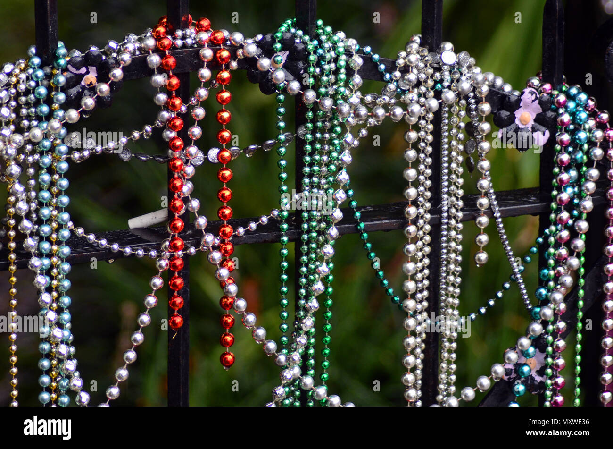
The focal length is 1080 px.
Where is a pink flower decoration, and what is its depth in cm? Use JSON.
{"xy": [527, 109], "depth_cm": 75.5}
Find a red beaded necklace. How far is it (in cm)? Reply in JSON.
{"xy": [226, 195], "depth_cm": 68.7}
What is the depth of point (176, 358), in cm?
69.9
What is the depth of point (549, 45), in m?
0.767
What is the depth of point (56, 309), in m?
0.673
